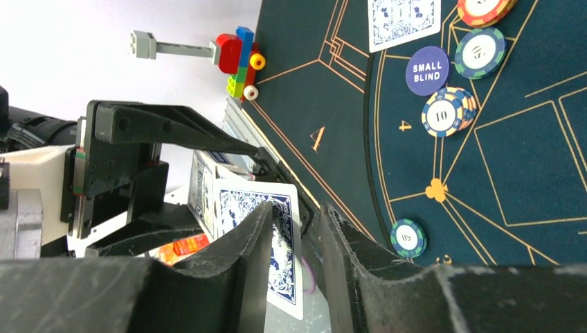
depth at the spot at pixel (x=474, y=32): 0.251m
distance from camera to the spot at pixel (x=331, y=39): 0.415m
further back: the spot at pixel (x=195, y=198) or the spot at pixel (x=268, y=37): The spot at pixel (x=268, y=37)
distance camera to the spot at pixel (x=306, y=232): 0.510m
direct distance the spot at pixel (x=250, y=16)–the spot at pixel (x=195, y=198): 0.473m
estimated depth of the spot at pixel (x=250, y=16): 0.594m
straight-line distance the spot at pixel (x=474, y=32) to the spot at pixel (x=324, y=153): 0.249m
